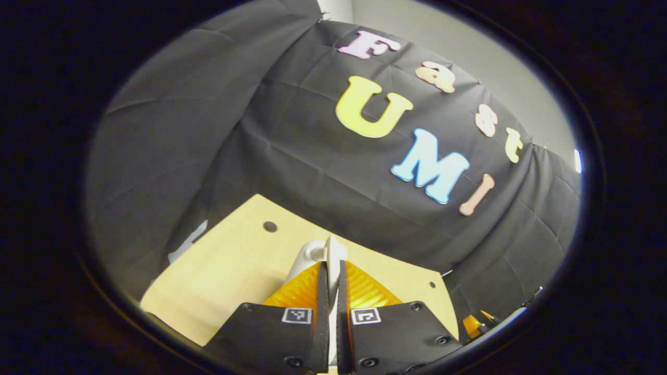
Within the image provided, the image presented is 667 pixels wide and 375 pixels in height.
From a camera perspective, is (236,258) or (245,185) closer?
(236,258)

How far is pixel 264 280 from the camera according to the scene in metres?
0.41

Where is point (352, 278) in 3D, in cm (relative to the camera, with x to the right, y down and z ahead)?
(1.4, 7.1, 10.6)

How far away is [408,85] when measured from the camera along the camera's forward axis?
738 millimetres

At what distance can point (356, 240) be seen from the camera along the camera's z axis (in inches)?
41.34

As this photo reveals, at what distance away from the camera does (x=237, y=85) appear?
0.65m

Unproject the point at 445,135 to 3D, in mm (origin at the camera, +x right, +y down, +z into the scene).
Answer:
(698, -401, 804)

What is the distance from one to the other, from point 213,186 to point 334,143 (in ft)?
3.18

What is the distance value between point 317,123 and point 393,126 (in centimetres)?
43.3

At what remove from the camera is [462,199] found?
0.90 metres

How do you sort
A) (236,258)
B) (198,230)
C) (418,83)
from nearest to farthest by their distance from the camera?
(236,258)
(418,83)
(198,230)

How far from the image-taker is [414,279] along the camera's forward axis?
0.72 metres

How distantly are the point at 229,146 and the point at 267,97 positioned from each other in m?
0.45

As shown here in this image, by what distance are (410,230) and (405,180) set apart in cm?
38.4

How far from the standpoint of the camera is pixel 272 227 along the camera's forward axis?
63.3 centimetres

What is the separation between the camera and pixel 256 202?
715 mm

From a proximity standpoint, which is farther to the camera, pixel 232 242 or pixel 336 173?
pixel 336 173

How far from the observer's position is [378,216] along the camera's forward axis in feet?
3.26

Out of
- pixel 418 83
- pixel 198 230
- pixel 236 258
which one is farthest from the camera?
pixel 198 230

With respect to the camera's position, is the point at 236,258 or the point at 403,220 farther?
the point at 403,220

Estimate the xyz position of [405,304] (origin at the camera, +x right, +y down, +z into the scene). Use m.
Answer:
(0.039, 0.069, 0.064)

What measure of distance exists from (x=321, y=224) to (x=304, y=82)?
1.02 meters

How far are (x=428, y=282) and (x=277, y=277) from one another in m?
0.86
